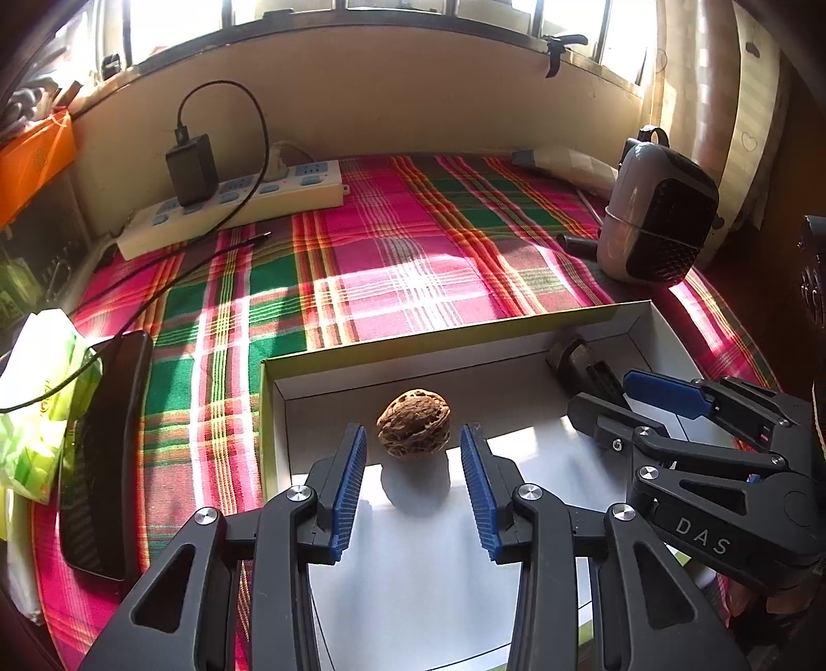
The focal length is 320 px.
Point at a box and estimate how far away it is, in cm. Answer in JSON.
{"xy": [414, 595], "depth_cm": 10.3}
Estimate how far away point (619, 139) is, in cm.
41.0
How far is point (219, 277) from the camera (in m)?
0.21
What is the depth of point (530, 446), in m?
0.15
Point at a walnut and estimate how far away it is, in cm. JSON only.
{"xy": [414, 427], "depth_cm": 12.6}
